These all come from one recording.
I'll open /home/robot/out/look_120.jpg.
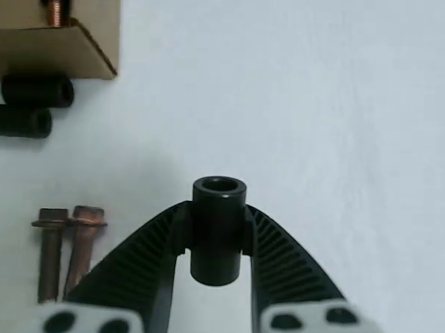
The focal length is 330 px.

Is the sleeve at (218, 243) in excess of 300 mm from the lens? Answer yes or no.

No.

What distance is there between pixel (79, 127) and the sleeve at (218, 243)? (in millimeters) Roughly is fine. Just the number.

121

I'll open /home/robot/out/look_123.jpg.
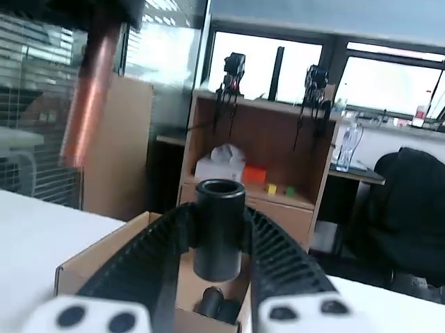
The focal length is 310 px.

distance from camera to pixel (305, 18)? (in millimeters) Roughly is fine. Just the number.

2638

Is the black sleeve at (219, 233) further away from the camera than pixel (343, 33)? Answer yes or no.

No.

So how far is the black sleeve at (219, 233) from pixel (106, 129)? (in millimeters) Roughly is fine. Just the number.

1360

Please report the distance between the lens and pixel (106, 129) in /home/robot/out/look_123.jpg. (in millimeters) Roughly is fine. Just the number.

1365

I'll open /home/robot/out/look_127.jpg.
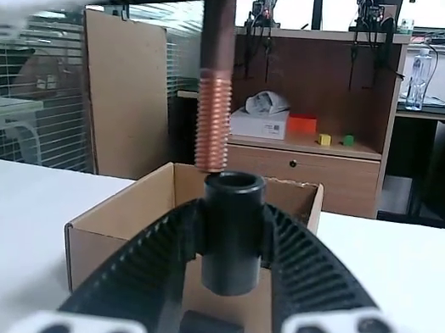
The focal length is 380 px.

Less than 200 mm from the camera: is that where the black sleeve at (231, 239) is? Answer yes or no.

Yes.

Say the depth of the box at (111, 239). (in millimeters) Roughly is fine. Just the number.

256

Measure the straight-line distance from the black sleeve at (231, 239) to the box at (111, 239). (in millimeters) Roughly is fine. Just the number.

144

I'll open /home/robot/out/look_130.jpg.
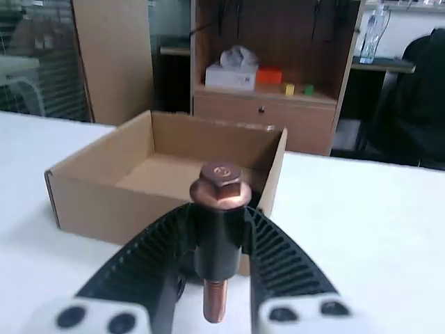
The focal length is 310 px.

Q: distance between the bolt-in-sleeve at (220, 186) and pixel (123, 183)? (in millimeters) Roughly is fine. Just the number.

242

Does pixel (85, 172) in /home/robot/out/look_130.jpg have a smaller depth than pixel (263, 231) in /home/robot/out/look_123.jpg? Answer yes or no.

No.

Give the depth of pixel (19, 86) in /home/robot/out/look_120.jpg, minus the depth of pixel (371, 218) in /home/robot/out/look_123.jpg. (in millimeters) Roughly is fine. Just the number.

-2344

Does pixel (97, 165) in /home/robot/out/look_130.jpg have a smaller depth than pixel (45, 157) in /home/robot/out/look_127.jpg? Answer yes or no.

Yes.

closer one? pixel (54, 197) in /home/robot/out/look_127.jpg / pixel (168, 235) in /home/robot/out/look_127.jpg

pixel (168, 235) in /home/robot/out/look_127.jpg

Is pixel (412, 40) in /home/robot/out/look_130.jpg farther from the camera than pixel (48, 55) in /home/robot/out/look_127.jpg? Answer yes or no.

Yes.

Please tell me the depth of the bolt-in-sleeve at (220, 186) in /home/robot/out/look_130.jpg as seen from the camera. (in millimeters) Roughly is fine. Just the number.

118

